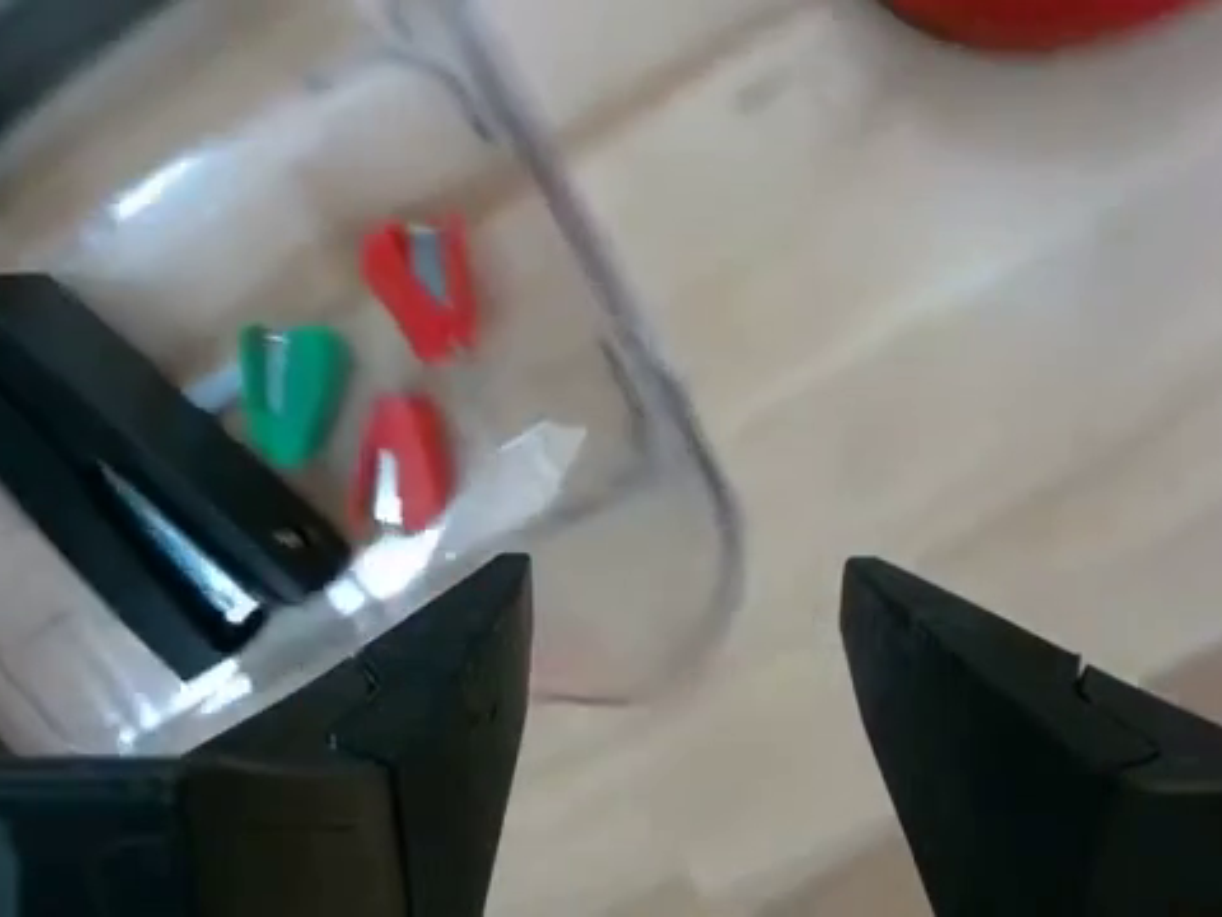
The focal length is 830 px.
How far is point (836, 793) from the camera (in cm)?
26.7
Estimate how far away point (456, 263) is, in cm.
22.4
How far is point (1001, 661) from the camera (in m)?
0.075
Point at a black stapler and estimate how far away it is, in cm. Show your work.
Pixel: (187, 533)
Endpoints: (44, 530), (181, 393)
Span in pixels = √((181 − 44)² + (530 − 393)²) = 194 px
Real span ≈ 5.1 cm
Depth = focal length × real span ÷ span in pixels = 830 × 5.1 ÷ 194 = 21.8 cm
